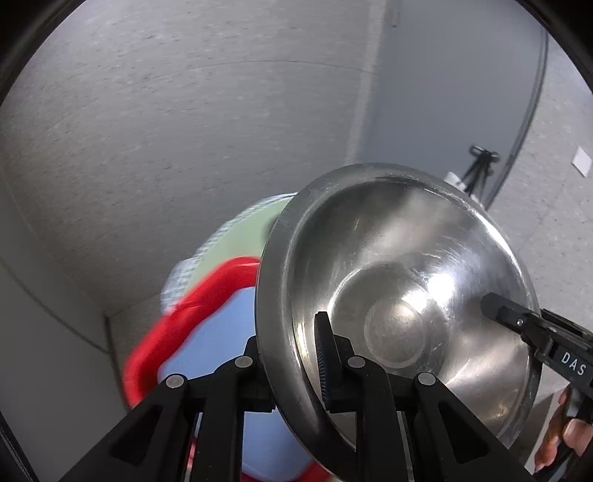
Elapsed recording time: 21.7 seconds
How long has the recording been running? 21.7 seconds
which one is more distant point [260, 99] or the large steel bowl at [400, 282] point [260, 99]
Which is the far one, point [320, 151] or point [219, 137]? point [320, 151]
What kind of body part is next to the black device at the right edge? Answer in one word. Hand
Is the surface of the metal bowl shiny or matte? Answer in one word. Shiny
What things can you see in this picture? A metal bowl, a red-rimmed object with a light blue inside, something pale green behind it, black gripper parts and part of a hand.
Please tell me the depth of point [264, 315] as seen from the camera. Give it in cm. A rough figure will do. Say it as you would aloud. nine centimetres
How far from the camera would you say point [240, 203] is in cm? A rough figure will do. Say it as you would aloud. one hundred twenty-six centimetres
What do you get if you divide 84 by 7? It's 12
